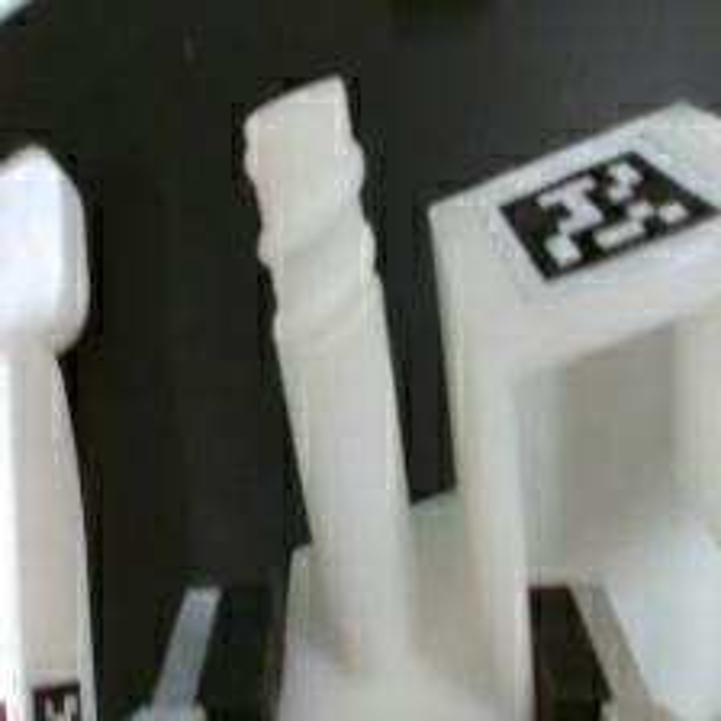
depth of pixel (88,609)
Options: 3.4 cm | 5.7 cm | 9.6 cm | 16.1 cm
16.1 cm

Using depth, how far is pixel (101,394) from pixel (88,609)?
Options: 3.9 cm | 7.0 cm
3.9 cm

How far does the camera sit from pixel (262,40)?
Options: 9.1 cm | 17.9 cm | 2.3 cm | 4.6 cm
17.9 cm

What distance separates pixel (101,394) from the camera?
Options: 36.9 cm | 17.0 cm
17.0 cm

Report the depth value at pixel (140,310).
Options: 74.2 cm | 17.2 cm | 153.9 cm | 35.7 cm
17.2 cm

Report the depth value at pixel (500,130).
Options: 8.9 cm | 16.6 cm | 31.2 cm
16.6 cm

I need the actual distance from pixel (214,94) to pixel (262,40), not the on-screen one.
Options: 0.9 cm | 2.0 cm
2.0 cm

